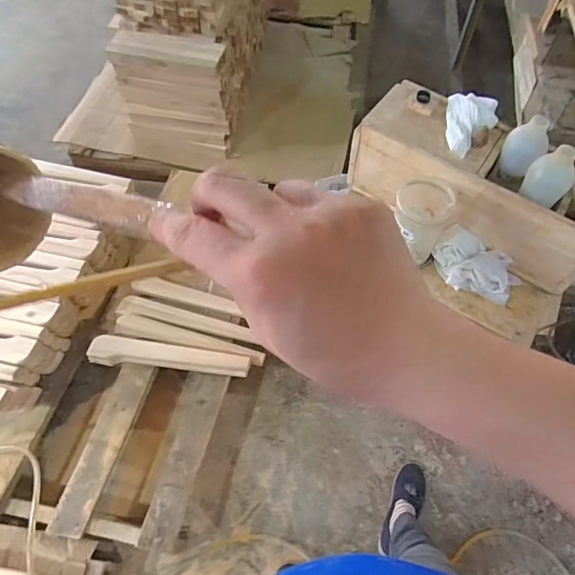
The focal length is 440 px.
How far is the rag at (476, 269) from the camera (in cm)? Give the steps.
Opposite edges: (434, 247), (509, 296)
True size ~ 18.6 cm
Apparent size = sqrt((509 - 434)**2 + (296 - 247)**2) = 90 px
Distance = focal length * true size / apparent size = 440 * 18.6 / 90 = 90.9 cm
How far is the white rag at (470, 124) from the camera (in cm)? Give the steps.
Opposite edges: (462, 93), (462, 159)
True size ~ 12.9 cm
Apparent size = 159 - 93 = 66 px
Distance = focal length * true size / apparent size = 440 * 12.9 / 66 = 86.0 cm
